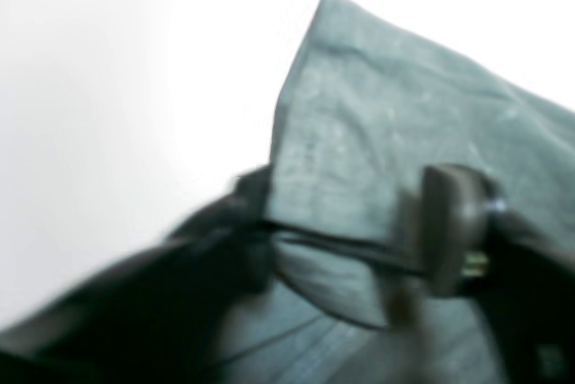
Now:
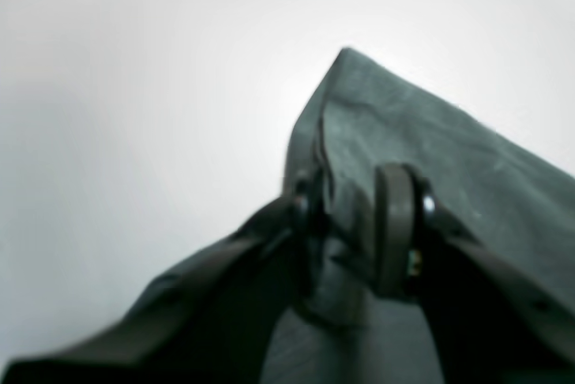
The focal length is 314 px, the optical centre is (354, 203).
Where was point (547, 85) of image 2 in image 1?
[566, 19]
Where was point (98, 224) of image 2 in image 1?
[85, 198]
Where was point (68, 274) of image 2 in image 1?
[59, 249]
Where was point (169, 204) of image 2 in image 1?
[155, 173]
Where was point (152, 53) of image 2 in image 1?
[126, 14]
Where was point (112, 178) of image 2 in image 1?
[95, 148]
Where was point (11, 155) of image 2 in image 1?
out of view
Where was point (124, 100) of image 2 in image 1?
[101, 66]
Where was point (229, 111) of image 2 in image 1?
[211, 70]
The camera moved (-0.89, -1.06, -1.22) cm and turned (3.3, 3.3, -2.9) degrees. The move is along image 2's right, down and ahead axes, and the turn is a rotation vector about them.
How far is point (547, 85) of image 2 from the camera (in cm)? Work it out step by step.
Same point in image 1: (566, 19)
Lens distortion: small
Without the rotation = (566, 19) rotated by (-3.3, -3.3, 2.9) degrees = (543, 58)
Parallax in y = 58 - 85 = -27 px
Pixels from centre = 58 - 203 = -145 px
Depth = (focal length * move down - pixels from centre * move ahead) / parallax = (314 * (-1.06) - (-145) * (-1.22)) / (-27) = (-332.84 - 176.9) / (-27) = -509.74 / (-27) = 18.9 cm
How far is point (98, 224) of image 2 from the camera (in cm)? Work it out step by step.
Same point in image 1: (85, 198)
Lens distortion: small
Without the rotation = (85, 198) rotated by (-3.3, -3.3, 2.9) degrees = (52, 201)
Parallax in x = 52 - 98 = -46 px
Pixels from centre = 52 - 354 = -302 px
Depth = (focal length * move right - pixels from centre * move ahead) / parallax = (314 * (-0.89) - (-302) * (-1.22)) / (-46) = (-279.46 - 368.44) / (-46) = -647.9 / (-46) = 14.1 cm
